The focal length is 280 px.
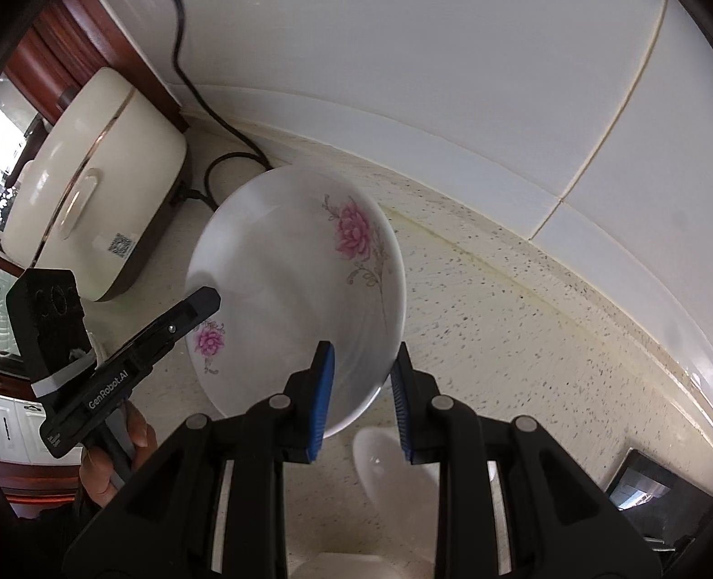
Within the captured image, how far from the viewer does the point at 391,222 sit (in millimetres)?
224

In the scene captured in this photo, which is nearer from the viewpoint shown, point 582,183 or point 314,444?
point 314,444

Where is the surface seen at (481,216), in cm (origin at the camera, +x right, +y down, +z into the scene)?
(10.3, -5.9, 20.7)

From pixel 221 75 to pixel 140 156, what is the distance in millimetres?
131

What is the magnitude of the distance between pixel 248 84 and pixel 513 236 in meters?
0.301

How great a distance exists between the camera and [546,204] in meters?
0.155

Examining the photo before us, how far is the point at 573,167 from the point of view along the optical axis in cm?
11.3

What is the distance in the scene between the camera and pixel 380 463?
6.98 inches

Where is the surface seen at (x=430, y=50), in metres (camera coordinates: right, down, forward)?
(0.040, -0.130, 0.106)

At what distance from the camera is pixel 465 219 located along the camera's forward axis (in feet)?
0.693

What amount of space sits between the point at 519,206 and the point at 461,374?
13.1 centimetres

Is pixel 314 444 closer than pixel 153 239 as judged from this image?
Yes

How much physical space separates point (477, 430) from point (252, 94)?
34.0 cm

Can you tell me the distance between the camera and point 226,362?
15.1 centimetres

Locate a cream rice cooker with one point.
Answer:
(95,187)

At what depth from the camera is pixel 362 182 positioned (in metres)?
0.241

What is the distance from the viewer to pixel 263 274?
152 millimetres

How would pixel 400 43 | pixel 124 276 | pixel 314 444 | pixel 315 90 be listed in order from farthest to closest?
pixel 124 276, pixel 315 90, pixel 400 43, pixel 314 444
